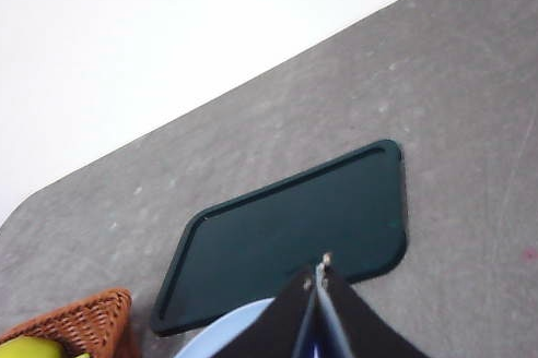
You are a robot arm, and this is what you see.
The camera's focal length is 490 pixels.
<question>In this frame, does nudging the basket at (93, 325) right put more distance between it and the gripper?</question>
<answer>No.</answer>
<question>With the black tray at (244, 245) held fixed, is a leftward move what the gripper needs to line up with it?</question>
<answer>Yes.</answer>
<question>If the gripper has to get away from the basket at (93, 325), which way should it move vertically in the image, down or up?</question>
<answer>up</answer>
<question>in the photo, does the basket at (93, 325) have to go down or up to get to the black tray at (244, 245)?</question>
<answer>up</answer>
